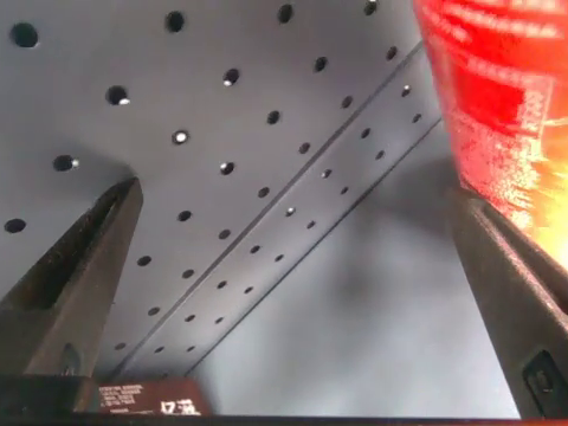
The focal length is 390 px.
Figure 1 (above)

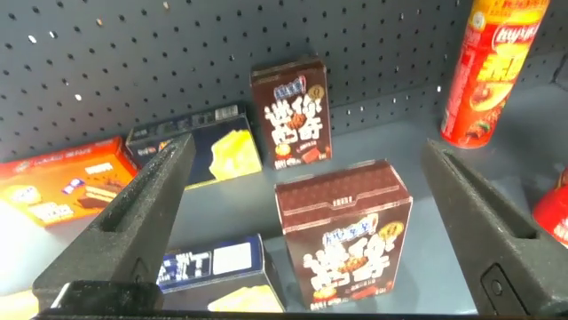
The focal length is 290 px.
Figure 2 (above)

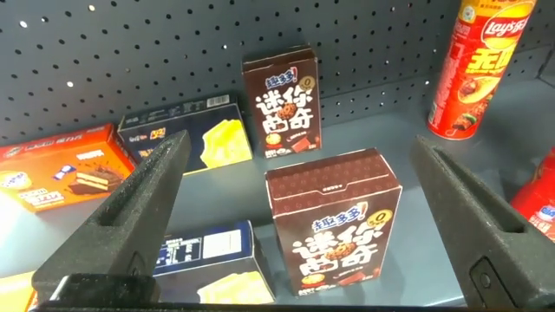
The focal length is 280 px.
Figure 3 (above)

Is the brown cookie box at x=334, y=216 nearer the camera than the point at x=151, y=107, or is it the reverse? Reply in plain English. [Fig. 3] Between the brown cookie box at x=334, y=216 and the point at x=151, y=107, the lens is nearest to the brown cookie box at x=334, y=216.
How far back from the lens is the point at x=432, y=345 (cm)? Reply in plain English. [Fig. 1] The camera sees the point at x=432, y=345 at a depth of 17.6 cm.
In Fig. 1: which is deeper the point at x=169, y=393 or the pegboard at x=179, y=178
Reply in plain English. Measured from the camera, the farther of the point at x=169, y=393 and the pegboard at x=179, y=178 is the point at x=169, y=393.
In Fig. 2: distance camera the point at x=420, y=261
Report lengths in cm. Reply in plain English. The distance between the lens and the point at x=420, y=261 is 31.7 cm.
